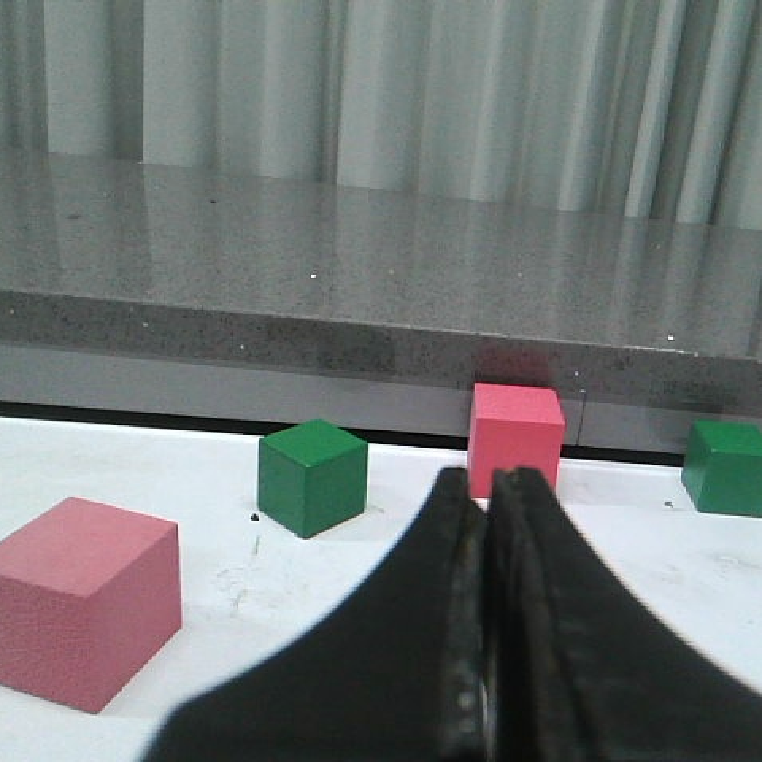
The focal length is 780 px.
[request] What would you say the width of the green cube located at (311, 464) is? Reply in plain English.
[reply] Close to 6 cm.
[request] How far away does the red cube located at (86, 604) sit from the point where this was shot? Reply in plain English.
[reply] Depth: 31 cm.
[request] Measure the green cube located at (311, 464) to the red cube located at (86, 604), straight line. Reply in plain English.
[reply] About 15 cm apart.
